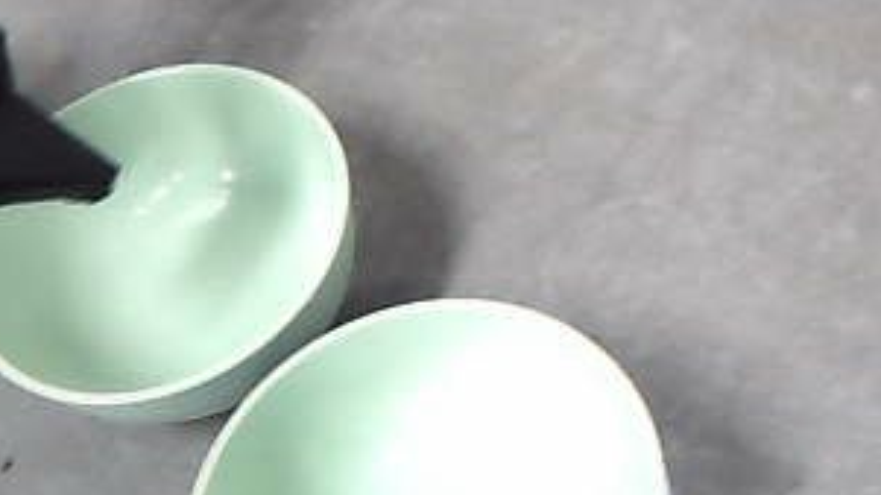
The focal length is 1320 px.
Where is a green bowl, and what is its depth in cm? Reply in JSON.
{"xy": [139, 306], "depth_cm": 48.2}
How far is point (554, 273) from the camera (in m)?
0.47
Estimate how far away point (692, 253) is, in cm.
46.8
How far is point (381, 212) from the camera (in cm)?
49.9
